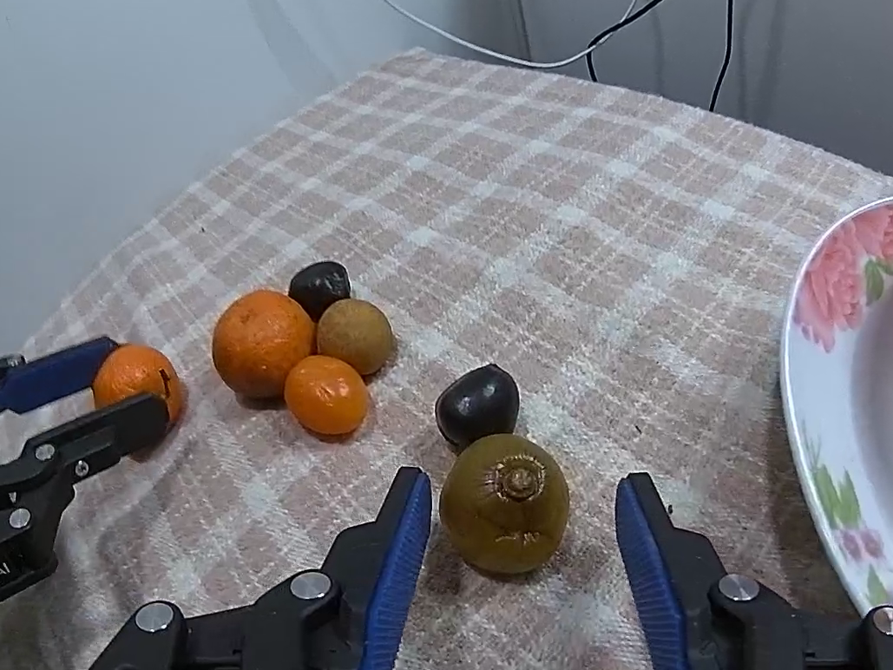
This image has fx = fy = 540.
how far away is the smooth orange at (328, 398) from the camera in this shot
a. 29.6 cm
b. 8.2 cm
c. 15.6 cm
c
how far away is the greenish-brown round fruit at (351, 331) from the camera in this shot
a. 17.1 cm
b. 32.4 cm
a
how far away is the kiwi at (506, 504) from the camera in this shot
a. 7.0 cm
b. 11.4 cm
b
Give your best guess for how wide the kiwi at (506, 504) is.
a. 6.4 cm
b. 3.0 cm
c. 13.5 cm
b
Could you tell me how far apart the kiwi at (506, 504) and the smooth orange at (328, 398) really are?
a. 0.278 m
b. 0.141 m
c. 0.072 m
c
